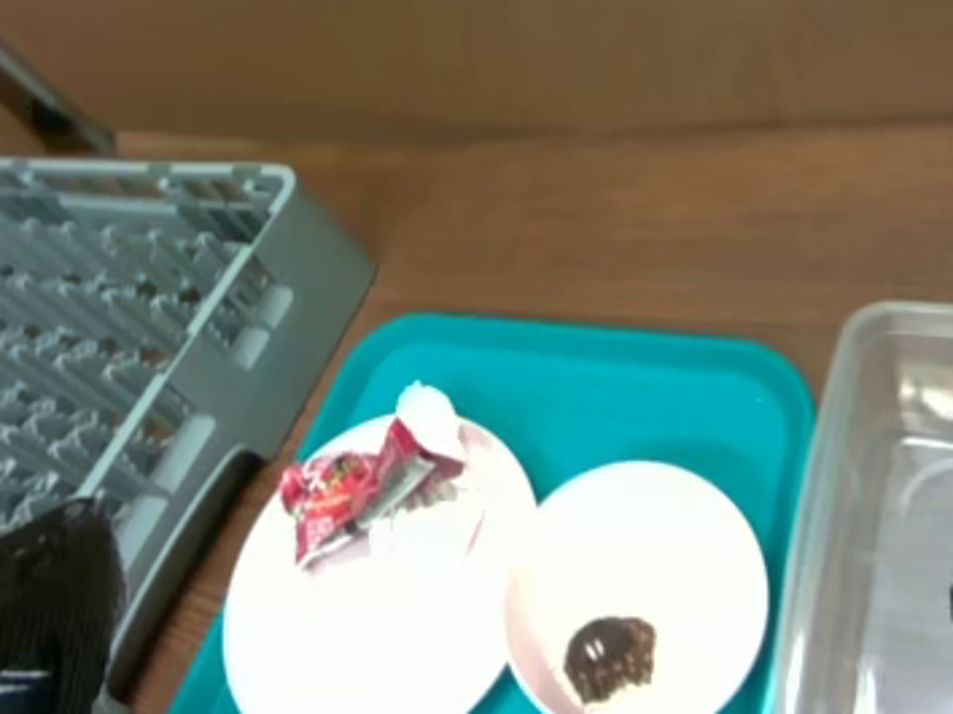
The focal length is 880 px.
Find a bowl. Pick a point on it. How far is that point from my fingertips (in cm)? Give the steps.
Where the fingertips would meet: at (531, 549), depth ≈ 9.5 cm
Bowl: at (639, 553), depth ≈ 42.0 cm
Forward = object depth − fingertip depth = 42.0 − 9.5 = 32.5 cm
Right of the fingertips ≈ 5.1 cm
Down from the fingertips ≈ 12.2 cm
Distance = √(forward² + right² + down²) = √(32.5² + 5.1² + 12.2²) = 35.1 cm
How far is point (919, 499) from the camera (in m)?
0.40
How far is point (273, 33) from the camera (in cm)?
68.9
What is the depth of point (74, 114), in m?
0.93
